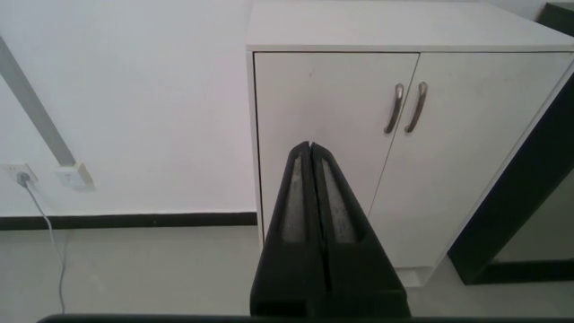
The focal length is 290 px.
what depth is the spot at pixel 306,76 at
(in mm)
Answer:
389
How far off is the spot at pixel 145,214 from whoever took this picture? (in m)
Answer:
0.93
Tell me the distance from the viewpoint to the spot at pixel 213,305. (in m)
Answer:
0.81
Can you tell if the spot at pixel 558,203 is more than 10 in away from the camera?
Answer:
Yes.
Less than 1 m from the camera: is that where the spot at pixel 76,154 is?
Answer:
Yes.
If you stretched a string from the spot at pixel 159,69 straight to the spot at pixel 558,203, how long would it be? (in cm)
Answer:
90
